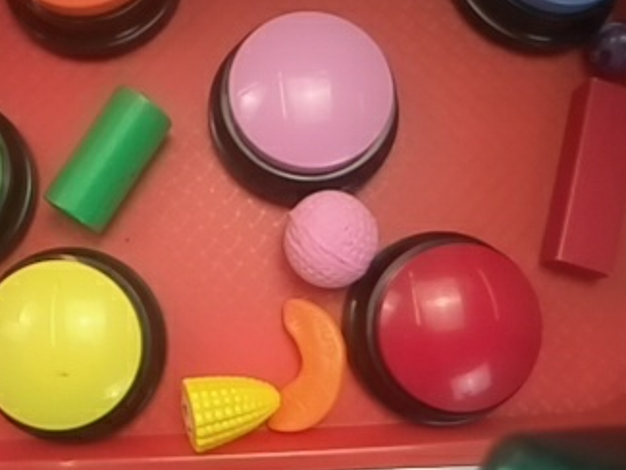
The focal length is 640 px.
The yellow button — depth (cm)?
24.4
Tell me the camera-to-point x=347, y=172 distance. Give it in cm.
29.4
